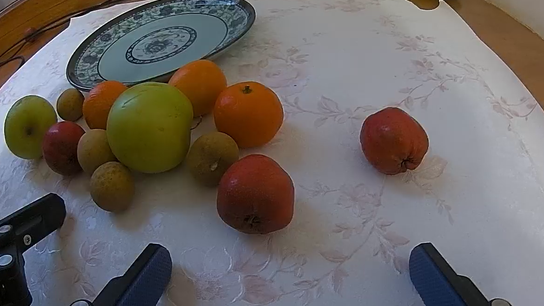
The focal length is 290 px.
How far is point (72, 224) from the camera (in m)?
0.117
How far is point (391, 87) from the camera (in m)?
0.187
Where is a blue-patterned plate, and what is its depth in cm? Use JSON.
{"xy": [160, 35], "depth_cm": 23.5}
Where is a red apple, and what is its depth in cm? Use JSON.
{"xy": [62, 138], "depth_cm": 12.2}
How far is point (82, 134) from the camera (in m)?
0.133
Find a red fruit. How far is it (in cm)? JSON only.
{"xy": [395, 143], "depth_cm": 12.6}
